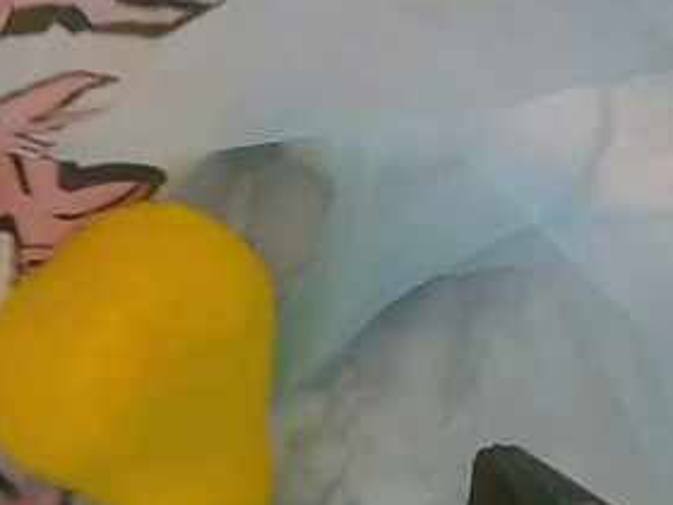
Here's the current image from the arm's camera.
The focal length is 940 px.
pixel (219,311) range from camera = 0.213 metres
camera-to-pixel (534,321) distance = 0.253 metres
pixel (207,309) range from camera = 0.211 metres
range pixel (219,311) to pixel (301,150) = 0.068 metres
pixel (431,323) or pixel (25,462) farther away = pixel (431,323)
